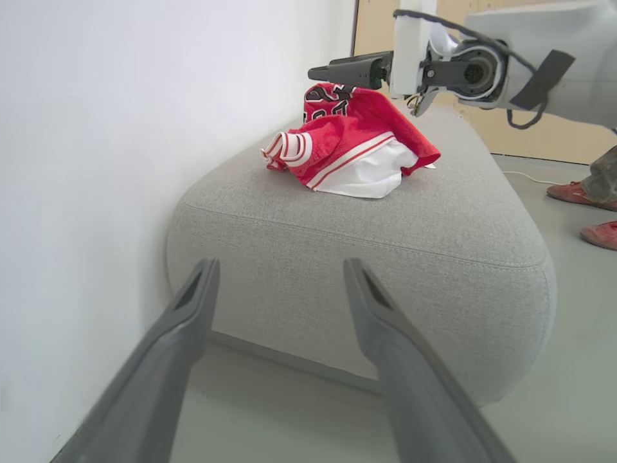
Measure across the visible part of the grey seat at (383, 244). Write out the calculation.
Real size ≈ 51.4 cm
Edge pixels: (175, 212), (553, 270)
Size in the image = √((553 - 175)² + (270 - 212)²) = 382 px
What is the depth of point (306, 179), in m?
0.454
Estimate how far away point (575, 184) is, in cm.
132.3
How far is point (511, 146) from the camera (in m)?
1.795
